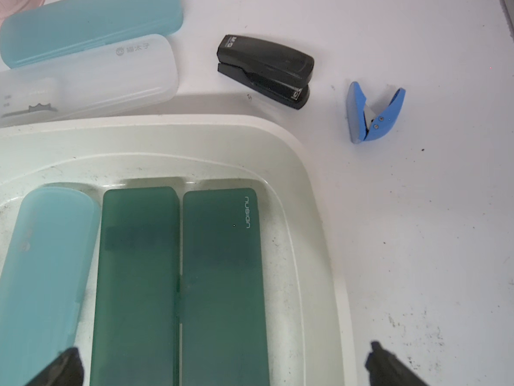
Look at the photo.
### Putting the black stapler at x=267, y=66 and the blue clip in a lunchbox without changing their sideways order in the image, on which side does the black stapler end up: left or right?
Left.

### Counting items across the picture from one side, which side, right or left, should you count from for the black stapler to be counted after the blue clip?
Right.

